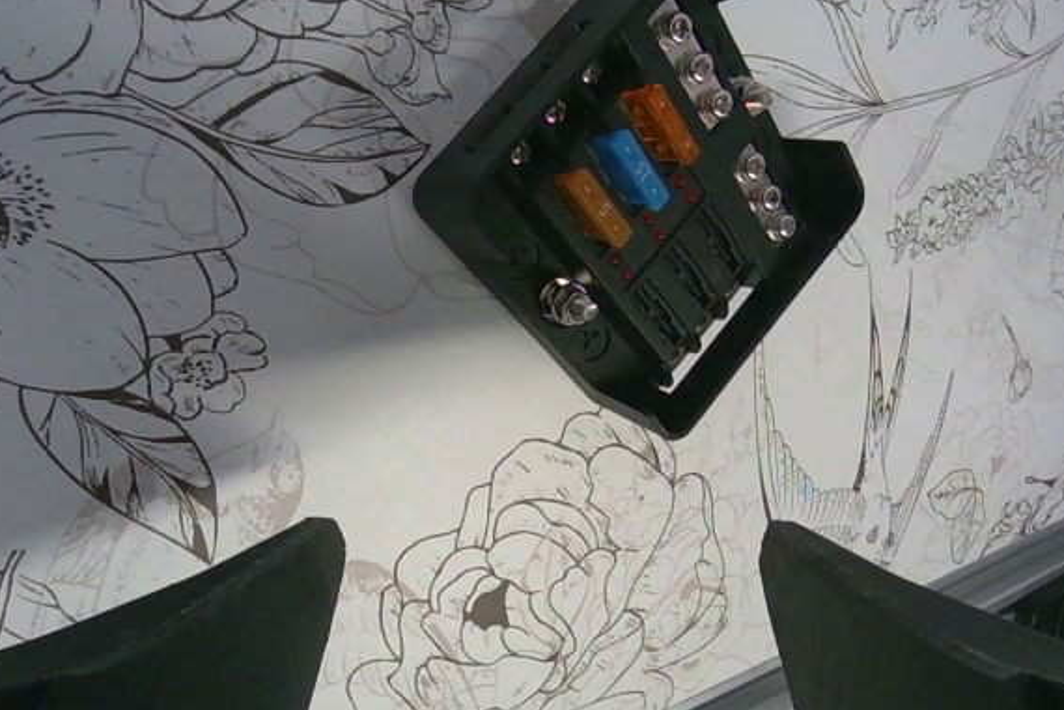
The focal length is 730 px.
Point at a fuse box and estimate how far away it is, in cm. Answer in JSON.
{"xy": [639, 202], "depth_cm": 16.4}
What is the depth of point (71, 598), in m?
0.15
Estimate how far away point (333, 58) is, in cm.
14.8
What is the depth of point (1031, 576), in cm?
41.4
